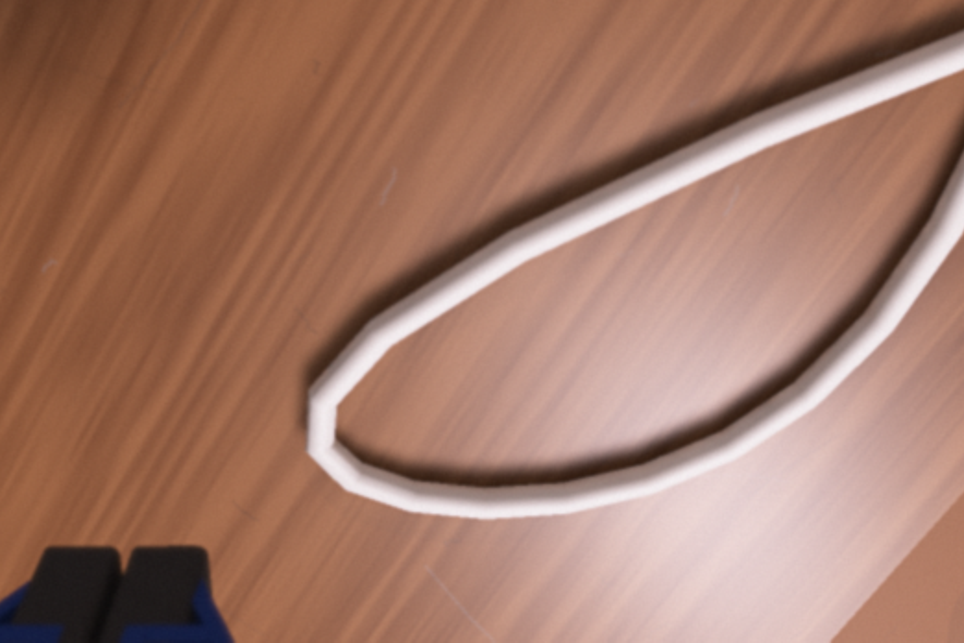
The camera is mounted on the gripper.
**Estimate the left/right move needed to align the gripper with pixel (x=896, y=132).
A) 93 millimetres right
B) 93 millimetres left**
A

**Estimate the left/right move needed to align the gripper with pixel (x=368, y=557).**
20 millimetres right

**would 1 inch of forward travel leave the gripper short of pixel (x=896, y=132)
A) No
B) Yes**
B

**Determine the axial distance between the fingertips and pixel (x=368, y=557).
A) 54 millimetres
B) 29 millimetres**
A

